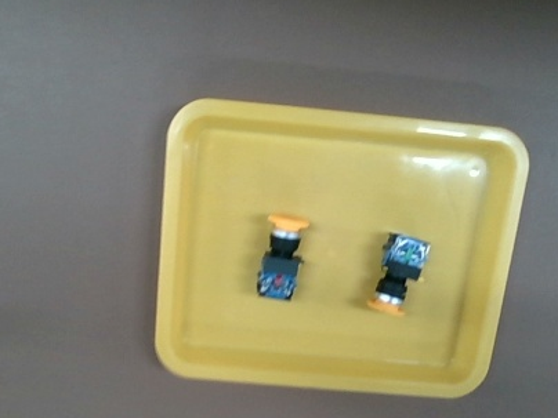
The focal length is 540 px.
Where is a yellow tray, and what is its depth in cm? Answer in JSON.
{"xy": [368, 177], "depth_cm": 51.8}
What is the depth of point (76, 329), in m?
0.546
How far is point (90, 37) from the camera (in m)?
0.485
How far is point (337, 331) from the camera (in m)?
0.553
